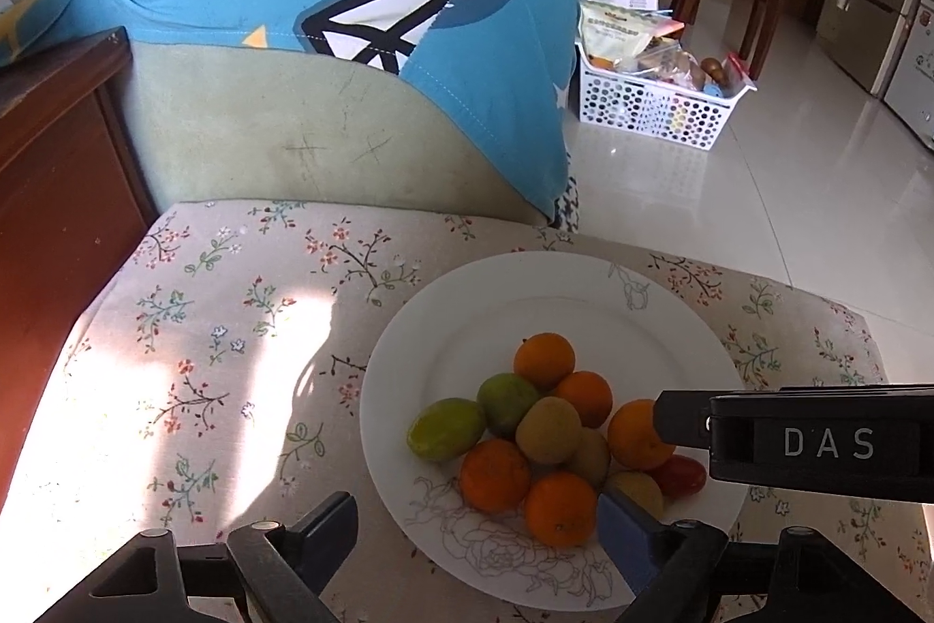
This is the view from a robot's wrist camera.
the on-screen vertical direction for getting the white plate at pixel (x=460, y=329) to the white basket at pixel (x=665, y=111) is up
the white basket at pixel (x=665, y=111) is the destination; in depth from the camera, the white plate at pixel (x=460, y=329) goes farther
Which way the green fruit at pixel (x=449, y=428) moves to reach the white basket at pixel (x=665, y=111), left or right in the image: right.
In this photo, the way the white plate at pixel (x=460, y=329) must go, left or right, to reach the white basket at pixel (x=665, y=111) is right.
